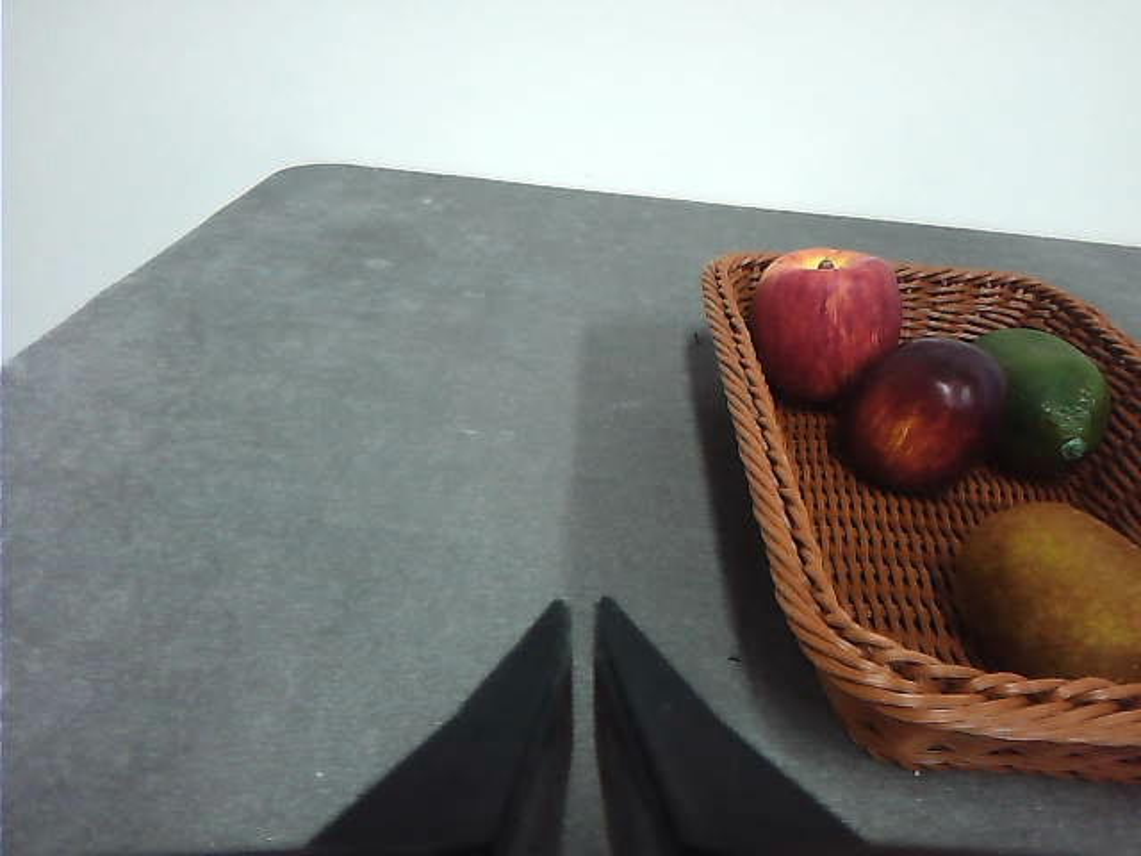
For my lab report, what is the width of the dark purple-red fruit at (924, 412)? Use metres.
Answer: 0.07 metres
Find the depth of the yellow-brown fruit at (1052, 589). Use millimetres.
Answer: 243 millimetres
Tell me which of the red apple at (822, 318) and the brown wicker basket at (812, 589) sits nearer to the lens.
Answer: The brown wicker basket
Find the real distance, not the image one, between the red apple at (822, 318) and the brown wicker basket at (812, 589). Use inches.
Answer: 7 inches
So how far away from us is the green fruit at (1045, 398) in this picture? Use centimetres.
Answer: 34 centimetres
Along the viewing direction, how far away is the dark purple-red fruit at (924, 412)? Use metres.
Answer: 0.32 metres
